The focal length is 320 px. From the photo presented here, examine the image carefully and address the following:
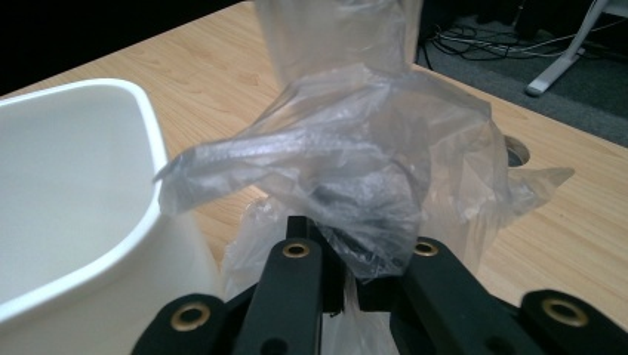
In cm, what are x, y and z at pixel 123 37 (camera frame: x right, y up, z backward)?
(-48.2, 35.5, -81.2)

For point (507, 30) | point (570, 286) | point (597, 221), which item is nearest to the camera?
point (570, 286)

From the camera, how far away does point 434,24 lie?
1.738 metres

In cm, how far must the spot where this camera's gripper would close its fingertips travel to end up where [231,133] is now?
28.8

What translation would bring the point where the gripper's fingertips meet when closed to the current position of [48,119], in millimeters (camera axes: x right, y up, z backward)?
(-149, 37, -57)

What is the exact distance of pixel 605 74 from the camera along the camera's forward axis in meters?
1.559

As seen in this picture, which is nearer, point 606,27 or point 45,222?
point 45,222

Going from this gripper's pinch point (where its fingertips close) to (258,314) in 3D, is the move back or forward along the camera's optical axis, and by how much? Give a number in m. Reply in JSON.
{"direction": "back", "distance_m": 0.059}

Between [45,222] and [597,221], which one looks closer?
[45,222]

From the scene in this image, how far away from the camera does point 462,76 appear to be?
1602 mm

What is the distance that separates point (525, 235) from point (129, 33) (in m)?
0.944

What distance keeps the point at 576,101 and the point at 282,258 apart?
1857mm

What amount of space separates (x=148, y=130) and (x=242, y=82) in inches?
12.99

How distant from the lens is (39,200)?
189 mm

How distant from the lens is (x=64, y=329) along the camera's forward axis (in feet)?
0.334

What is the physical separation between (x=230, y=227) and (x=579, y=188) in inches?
13.10

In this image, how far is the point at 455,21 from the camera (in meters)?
1.944

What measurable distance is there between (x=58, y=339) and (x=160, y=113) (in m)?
0.350

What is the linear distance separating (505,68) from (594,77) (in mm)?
397

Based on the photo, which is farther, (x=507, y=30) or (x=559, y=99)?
(x=507, y=30)

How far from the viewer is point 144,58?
0.501 meters

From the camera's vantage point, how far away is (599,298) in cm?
24.0

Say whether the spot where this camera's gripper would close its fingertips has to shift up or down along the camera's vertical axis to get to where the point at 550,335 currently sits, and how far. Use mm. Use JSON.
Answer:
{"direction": "down", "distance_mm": 18}

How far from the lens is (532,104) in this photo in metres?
1.439

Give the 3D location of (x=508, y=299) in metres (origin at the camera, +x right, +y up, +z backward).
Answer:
(0.148, -0.093, -0.242)

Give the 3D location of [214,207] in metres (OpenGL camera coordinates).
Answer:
(-0.095, -0.029, -0.307)

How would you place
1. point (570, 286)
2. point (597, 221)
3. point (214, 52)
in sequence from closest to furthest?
point (570, 286), point (597, 221), point (214, 52)
